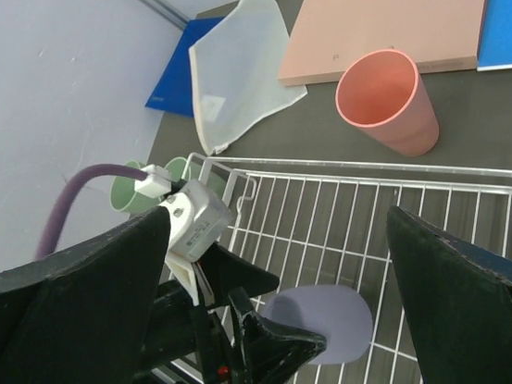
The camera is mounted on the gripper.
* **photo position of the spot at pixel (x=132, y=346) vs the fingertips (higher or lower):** lower
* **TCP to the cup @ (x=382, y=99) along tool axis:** 25.4 centimeters
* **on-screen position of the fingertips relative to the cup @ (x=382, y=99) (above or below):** below
